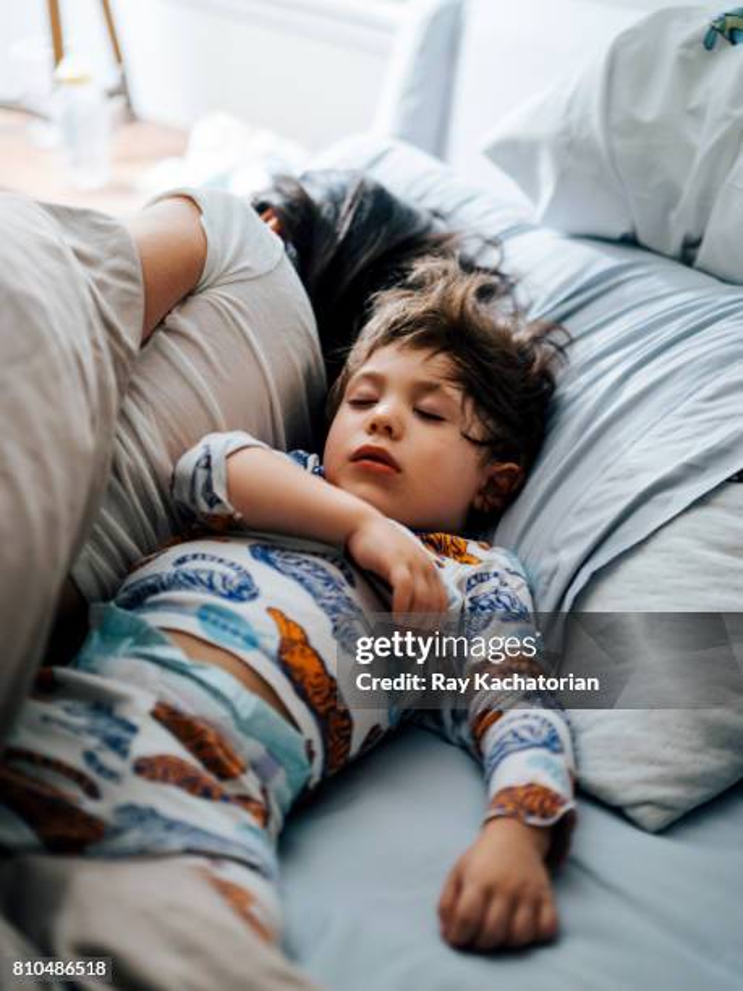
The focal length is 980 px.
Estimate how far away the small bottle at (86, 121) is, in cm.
236.7
